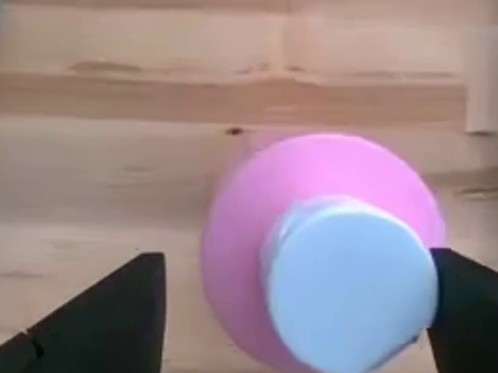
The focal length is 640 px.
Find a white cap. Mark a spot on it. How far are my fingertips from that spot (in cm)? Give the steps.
Where the fingertips would meet: at (307, 271), depth ≈ 10.9 cm
White cap: at (352, 291), depth ≈ 9.4 cm
Ahead = object depth - fingertip depth = 9.4 - 10.9 = -1.5 cm
Right of the fingertips ≈ 0.5 cm
Down from the fingertips ≈ 0.1 cm
Distance = √(ahead² + right² + down²) = √((-1.5)² + 0.5² + 0.1²) = 1.6 cm
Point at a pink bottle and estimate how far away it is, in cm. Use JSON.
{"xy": [325, 225], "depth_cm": 9.3}
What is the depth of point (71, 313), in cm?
7.9
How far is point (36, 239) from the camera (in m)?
0.26
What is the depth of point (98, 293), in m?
0.09
